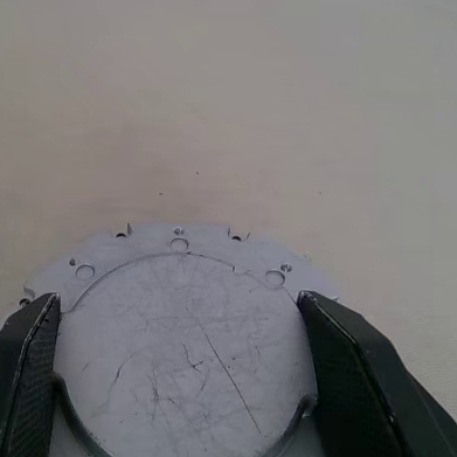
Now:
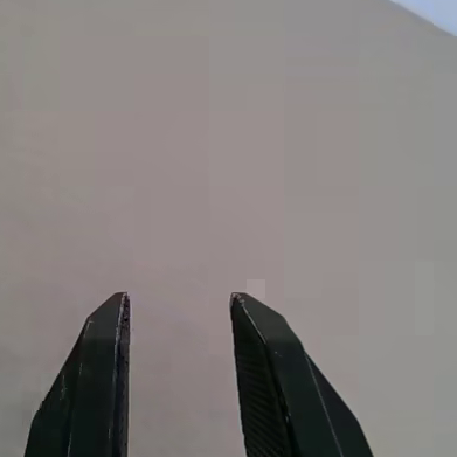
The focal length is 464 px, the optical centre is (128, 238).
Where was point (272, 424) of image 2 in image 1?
on the gripper
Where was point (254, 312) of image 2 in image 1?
on the gripper
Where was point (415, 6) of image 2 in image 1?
out of view
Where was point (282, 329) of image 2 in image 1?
on the gripper
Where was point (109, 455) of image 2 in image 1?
on the gripper
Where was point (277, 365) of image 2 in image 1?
on the gripper
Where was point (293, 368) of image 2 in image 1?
on the gripper
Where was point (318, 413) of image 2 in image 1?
on the gripper
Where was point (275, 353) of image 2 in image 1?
on the gripper
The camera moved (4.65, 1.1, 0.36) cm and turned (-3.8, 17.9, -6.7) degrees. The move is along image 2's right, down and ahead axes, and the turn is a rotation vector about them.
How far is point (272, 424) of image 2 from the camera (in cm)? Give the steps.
In image 1: it moves with the camera, so can't triangulate
Depth by eye ≈ 7.0 cm
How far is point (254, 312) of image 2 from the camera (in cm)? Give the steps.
In image 1: it moves with the camera, so can't triangulate
Depth by eye ≈ 8.8 cm
